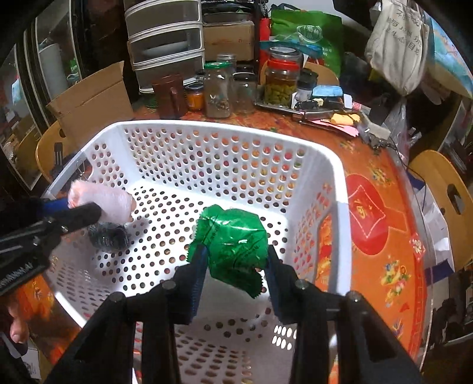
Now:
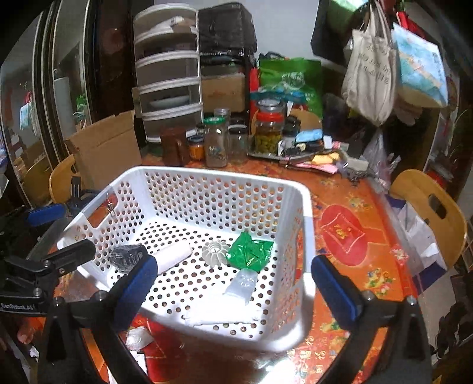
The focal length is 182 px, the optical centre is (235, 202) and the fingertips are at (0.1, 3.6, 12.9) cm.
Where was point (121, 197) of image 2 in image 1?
[96, 162]
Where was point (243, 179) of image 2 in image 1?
[249, 135]
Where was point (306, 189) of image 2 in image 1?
[338, 160]
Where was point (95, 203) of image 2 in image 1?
[64, 175]
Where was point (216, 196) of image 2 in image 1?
[212, 156]
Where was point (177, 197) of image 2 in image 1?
[164, 157]
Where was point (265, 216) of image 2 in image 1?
[276, 185]
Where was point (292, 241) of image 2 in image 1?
[311, 227]
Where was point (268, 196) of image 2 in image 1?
[283, 160]
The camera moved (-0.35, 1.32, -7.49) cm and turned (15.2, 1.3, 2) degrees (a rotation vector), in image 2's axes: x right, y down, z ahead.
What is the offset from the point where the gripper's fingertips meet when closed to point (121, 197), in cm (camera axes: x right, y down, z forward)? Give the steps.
Same point in image 1: (96, 162)
Lens distortion: too large to triangulate
Estimated depth: about 28.5 cm
Right of the camera: about -20.7 cm
Down from the camera: about -1.0 cm
Offset = (right, down, depth) - fingertips = (-20.7, -1.0, 28.5) - (0.1, 3.6, 12.9) = (-20.8, -4.6, 15.6) cm
If I closed now, would that point be between the fingertips? no
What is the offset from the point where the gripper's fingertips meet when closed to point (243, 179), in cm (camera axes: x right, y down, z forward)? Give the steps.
Same point in image 1: (249, 135)
Lens distortion: small
Corrected for the turn = (249, 135) rotated by (-15.2, -1.3, -2) degrees = (243, 186)
Disparity in y = 186 - 179 = 7 px, too small to triangulate
Estimated depth: about 27.0 cm
Right of the camera = (x - centre x) * depth / focal length = (243 - 235) * 27.0 / 182 = 1.2 cm
Down from the camera = (y - centre y) * depth / focal length = (179 - 202) * 27.0 / 182 = -3.4 cm
Offset = (right, down, depth) - fingertips = (1.2, -3.4, 27.0) - (0.1, 3.6, 12.9) = (1.1, -7.0, 14.1) cm
If I closed now, would that point be between the fingertips? no
